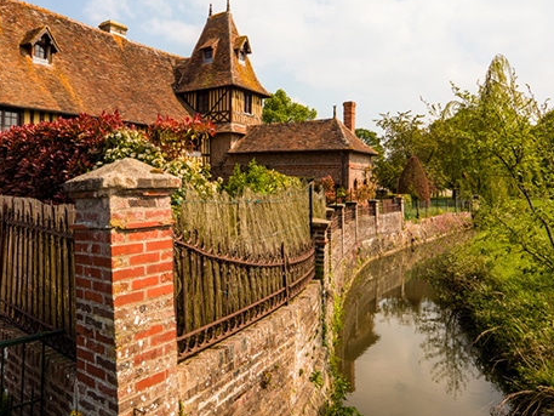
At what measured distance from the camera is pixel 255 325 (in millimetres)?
5113

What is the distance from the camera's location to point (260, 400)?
479 cm

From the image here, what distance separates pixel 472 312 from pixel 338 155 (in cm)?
1465

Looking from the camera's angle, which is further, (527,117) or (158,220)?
(527,117)

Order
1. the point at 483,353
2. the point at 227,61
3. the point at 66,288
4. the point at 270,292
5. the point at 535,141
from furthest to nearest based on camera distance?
the point at 227,61 → the point at 483,353 → the point at 535,141 → the point at 270,292 → the point at 66,288

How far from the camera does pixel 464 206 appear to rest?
113 feet

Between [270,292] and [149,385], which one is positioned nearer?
[149,385]

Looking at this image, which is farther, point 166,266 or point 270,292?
point 270,292

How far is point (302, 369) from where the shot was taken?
6.26 meters

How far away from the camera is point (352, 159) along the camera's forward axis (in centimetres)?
2644

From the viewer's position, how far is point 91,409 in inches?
121

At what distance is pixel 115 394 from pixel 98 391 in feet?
0.74

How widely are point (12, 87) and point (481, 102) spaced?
16.9 metres

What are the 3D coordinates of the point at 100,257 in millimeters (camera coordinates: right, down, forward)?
(-1244, 348, 2942)

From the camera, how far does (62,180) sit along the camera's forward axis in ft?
21.0

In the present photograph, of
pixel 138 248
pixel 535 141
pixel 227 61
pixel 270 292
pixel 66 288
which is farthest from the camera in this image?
pixel 227 61

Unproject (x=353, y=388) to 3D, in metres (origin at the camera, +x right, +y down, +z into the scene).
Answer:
(1.53, 3.70, 9.12)

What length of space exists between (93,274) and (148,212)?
1.91 feet

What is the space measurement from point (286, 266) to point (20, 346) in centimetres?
366

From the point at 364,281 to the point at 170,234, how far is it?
14.9m

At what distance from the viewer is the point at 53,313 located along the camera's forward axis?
3.85 metres

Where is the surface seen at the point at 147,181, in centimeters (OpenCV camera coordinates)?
(-93, -19, 301)

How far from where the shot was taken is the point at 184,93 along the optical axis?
1053 inches
